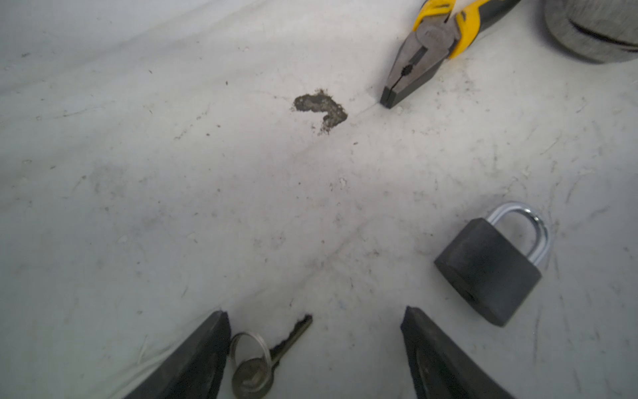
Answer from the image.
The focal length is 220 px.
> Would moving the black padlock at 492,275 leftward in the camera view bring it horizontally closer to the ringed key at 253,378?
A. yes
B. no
A.
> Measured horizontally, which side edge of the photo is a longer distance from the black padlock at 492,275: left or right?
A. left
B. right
A.
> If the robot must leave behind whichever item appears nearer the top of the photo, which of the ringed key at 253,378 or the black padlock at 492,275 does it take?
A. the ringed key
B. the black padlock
A.
